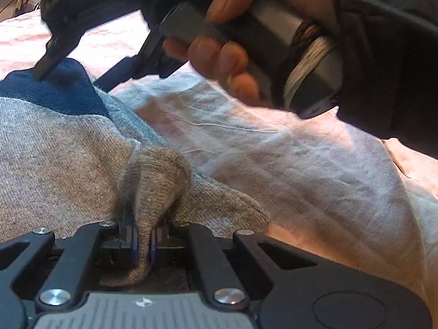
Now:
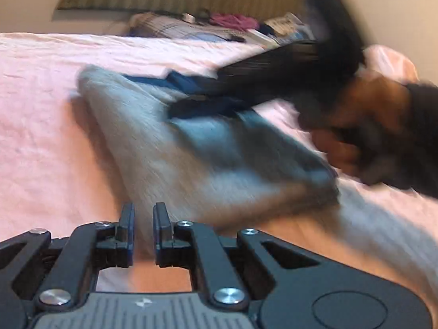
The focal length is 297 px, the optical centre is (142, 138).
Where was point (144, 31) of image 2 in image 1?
[28, 8]
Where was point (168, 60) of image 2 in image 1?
out of view
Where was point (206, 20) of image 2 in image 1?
out of view
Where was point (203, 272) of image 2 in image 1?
on the gripper
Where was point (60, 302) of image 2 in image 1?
on the gripper
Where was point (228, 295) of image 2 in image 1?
on the gripper
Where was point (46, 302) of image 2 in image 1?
on the gripper
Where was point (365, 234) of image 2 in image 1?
out of view
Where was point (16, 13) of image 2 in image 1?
out of view
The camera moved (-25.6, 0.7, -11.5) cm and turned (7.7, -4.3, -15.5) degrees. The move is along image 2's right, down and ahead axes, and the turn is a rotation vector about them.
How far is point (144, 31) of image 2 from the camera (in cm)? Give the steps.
Same point in image 1: (28, 8)
Lens distortion: too large to triangulate
Depth by eye ≈ 127.3 cm
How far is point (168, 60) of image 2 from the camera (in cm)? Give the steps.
Same point in image 1: out of view, so can't triangulate
Depth by eye ≈ 58.3 cm
